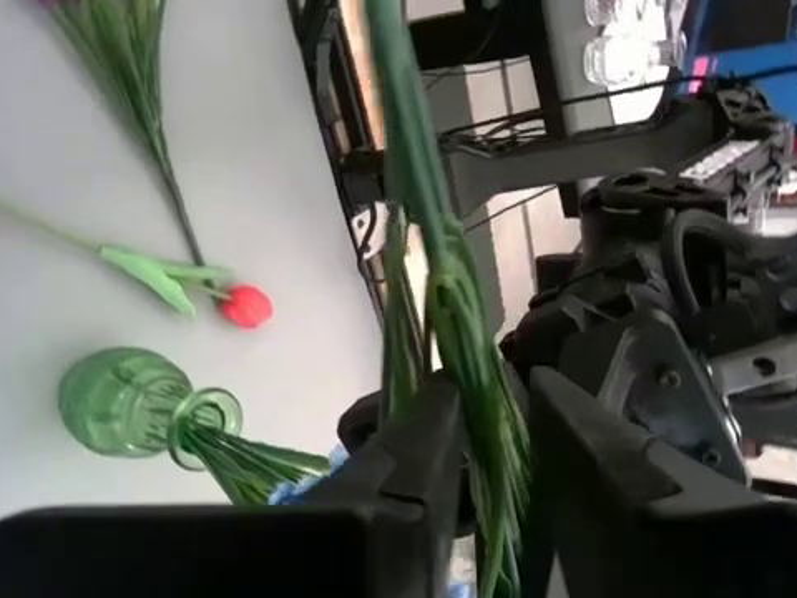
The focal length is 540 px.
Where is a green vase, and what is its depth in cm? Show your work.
Pixel: (132, 401)
Edge pixels: (142, 456), (159, 354)
Size in pixels = √((159 − 142)² + (456 − 354)²) = 103 px
Physical size ≈ 6.8 cm
Distance = focal length × physical size ÷ size in pixels = 540 × 6.8 ÷ 103 = 35.7 cm
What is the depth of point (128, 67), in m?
0.382
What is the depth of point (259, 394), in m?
0.523
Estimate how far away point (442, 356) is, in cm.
10.3
